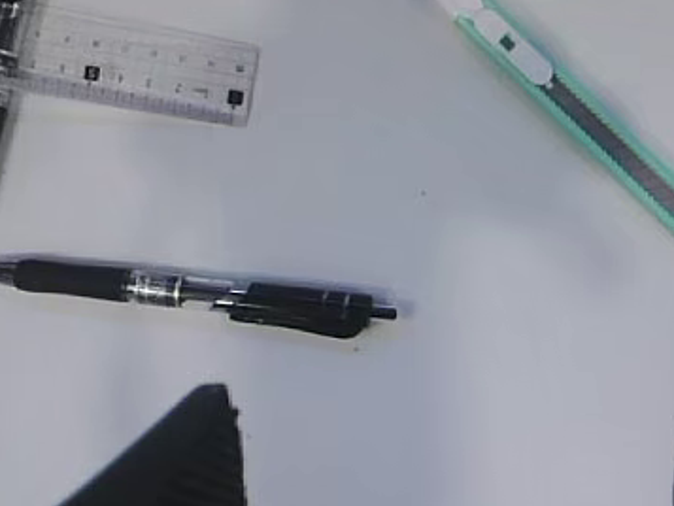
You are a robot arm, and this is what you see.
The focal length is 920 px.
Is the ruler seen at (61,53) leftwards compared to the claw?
yes
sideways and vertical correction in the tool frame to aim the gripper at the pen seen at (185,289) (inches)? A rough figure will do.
left 4 inches, down 3 inches
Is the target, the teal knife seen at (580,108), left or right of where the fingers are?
right
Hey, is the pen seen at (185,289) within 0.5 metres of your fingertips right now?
yes
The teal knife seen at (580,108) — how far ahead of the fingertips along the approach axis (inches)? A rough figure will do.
approx. 8 inches
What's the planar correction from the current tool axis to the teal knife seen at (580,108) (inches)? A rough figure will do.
right 2 inches, down 1 inch
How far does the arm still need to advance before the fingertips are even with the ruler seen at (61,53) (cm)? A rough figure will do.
approx. 23 centimetres
